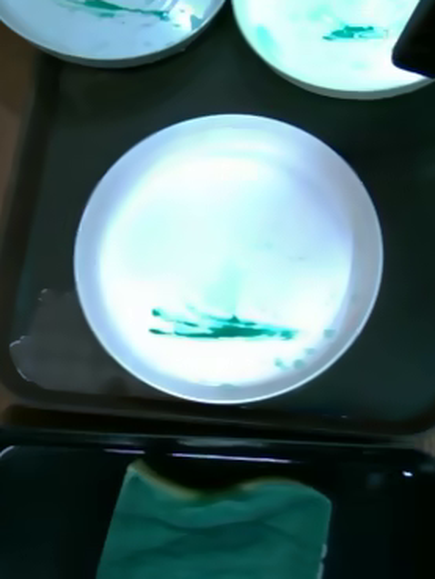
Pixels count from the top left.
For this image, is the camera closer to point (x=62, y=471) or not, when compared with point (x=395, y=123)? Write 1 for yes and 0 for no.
1
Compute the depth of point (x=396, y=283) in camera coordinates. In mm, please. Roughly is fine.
around 316 millimetres
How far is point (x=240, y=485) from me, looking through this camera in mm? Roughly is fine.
around 268 millimetres
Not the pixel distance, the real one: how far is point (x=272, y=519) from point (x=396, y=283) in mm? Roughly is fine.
around 161 millimetres
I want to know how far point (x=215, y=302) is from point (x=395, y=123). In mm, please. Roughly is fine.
around 174 millimetres
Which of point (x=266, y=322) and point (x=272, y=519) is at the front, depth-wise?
point (x=272, y=519)
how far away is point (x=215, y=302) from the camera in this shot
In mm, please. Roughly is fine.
around 319 millimetres
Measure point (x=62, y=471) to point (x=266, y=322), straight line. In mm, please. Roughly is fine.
around 151 millimetres
